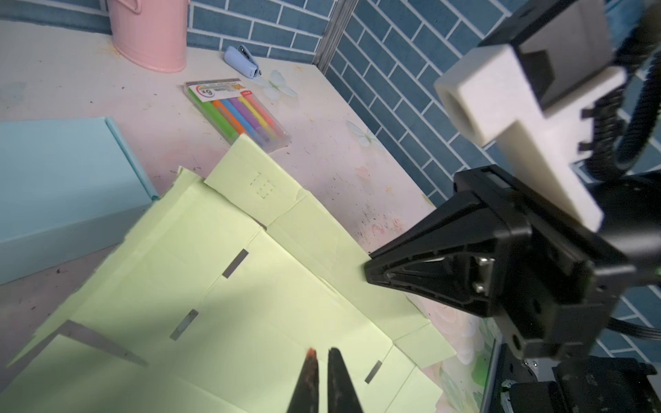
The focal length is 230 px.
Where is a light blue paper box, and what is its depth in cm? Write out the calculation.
Location: (76, 188)
Endpoints: (73, 119), (79, 256)
Size in the image = √((79 - 73)² + (256 - 119)²) = 137 px
Physical size ≈ 12.0 cm
Distance from the camera = focal length × physical size / size in the image = 230 × 12.0 / 137 = 20.1 cm
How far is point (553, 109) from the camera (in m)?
0.09
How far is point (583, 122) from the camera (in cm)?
9.3
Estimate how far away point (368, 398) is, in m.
0.17
